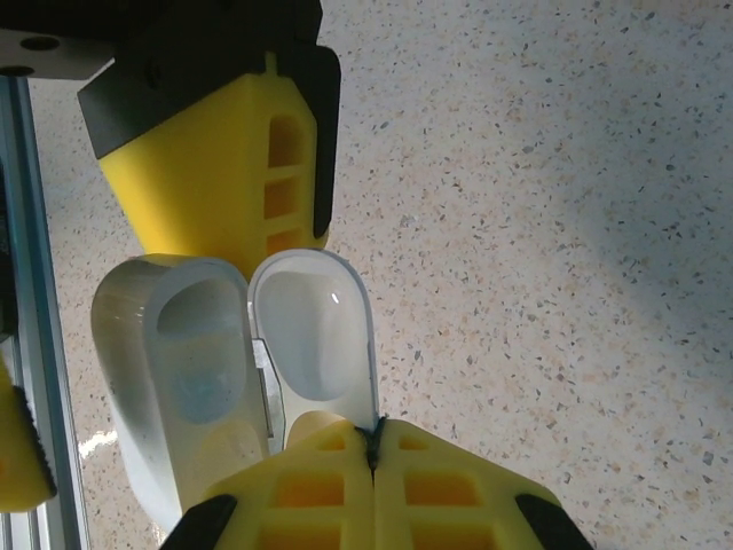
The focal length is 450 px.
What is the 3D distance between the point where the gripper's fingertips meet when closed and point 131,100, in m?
0.089

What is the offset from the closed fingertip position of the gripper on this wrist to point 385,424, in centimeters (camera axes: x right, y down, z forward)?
(0.2, -0.7, -0.7)

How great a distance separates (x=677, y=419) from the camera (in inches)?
6.97

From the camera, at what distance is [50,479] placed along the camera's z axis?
0.063 meters

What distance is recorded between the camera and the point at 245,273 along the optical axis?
0.089 m

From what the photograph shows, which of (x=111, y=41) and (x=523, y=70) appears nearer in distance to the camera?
(x=111, y=41)

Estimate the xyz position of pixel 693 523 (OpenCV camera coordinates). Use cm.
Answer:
(12.3, 9.2, 16.8)

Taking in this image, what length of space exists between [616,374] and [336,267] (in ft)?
0.541

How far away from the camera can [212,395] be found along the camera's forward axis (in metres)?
0.084

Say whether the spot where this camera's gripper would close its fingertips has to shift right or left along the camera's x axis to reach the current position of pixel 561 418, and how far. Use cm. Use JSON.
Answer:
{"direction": "right", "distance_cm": 8.3}

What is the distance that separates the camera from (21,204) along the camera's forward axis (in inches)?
16.48

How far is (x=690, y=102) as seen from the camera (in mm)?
200

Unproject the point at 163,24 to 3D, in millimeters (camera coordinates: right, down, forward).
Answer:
(-39, -48, 84)

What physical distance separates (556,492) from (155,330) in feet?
0.597

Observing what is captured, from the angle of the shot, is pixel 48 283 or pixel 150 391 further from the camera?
pixel 48 283

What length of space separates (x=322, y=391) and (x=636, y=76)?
222mm

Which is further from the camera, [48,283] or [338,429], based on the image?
[48,283]

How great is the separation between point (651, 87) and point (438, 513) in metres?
0.229

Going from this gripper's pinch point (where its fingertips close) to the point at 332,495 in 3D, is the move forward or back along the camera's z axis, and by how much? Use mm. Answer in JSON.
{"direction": "back", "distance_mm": 23}

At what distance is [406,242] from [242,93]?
0.559 feet

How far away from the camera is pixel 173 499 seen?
0.085 m

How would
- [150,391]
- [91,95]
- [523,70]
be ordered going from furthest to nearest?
[523,70], [91,95], [150,391]

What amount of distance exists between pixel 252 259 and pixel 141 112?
40 mm

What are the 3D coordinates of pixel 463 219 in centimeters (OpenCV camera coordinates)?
(4.9, -3.1, 23.3)

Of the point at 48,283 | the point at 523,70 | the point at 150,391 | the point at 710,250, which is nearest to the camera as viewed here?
the point at 150,391

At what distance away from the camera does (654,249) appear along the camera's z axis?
193 millimetres

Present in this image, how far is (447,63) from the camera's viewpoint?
258 millimetres
